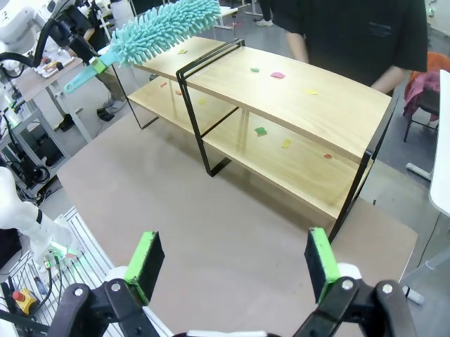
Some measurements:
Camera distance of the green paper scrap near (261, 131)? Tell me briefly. Maybe 25.5 inches.
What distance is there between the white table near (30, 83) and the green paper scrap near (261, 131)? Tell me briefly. It's about 87.7 inches.
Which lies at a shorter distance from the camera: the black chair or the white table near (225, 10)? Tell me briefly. The closer one is the black chair.
